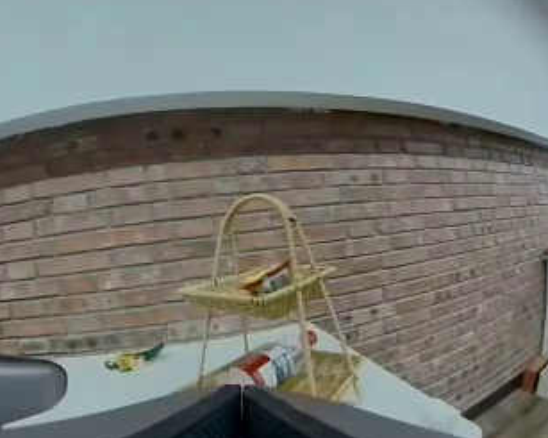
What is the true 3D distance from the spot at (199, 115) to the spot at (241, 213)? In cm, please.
32.9 cm.
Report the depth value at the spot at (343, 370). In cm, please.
42.0 cm.
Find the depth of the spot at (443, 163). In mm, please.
1055 mm.
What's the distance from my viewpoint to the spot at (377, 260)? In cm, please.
91.0 cm.
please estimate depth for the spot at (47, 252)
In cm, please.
62.1 cm.
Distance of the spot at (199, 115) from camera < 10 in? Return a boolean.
False
